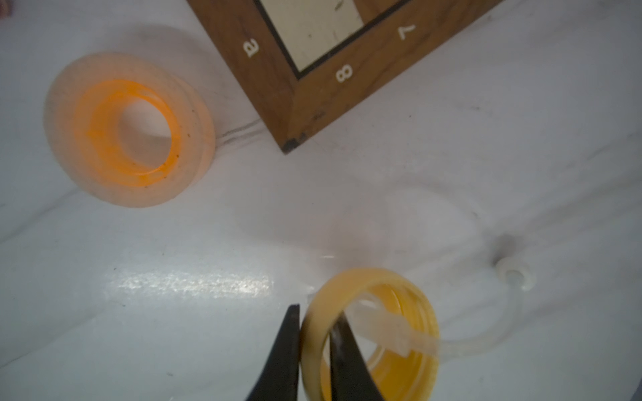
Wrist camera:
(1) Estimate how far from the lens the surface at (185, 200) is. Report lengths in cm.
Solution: 10.7 cm
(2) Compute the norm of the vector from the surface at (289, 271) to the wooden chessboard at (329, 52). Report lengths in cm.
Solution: 9.9 cm
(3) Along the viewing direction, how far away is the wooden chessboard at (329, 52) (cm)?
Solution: 7.9 cm
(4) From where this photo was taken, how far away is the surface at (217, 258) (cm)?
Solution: 11.6 cm
